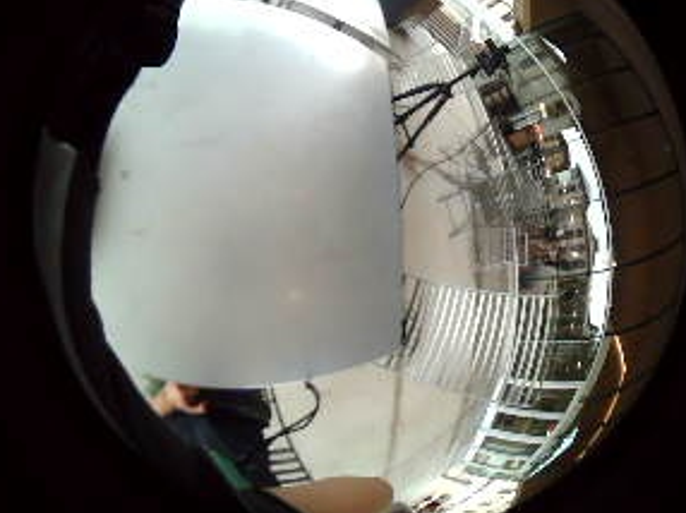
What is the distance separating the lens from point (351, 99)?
1.194ft

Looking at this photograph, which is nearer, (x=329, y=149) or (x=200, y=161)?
(x=200, y=161)

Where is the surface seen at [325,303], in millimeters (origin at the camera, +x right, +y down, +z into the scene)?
(-37, 97, 370)

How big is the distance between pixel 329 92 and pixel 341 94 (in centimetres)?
3.4

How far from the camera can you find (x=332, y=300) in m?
0.377

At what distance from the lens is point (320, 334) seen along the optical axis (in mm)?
369

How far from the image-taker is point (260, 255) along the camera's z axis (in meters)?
0.309

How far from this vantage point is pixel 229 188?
0.273 metres

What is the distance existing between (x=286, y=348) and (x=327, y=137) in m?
0.452

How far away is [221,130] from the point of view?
249mm

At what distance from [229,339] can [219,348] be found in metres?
0.030

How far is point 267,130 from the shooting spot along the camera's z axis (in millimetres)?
289

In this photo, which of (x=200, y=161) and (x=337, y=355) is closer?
(x=200, y=161)

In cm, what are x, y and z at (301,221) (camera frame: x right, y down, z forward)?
(-8.1, -6.5, 33.8)

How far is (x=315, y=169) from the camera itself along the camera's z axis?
34.4cm

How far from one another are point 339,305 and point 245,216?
254 millimetres

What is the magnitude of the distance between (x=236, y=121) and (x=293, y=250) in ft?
0.922

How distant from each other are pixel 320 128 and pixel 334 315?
1.343ft

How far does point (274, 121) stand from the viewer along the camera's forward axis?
29.2 cm

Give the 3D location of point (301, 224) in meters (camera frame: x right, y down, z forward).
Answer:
(-0.081, -0.061, 0.339)
